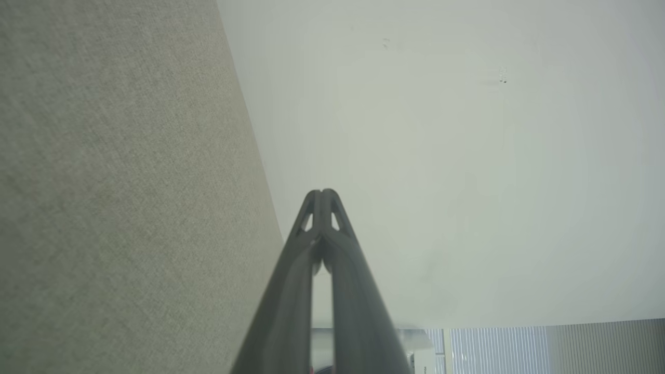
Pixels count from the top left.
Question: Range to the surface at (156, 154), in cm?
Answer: Approximately 18.1 centimetres

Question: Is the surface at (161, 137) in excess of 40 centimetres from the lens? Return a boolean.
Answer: False

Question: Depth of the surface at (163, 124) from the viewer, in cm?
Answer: Approximately 18.9 centimetres

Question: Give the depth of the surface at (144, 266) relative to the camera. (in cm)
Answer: Approximately 16.7 centimetres

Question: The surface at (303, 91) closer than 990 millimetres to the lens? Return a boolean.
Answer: True

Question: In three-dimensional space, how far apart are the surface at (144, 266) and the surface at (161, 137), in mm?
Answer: Approximately 92 millimetres

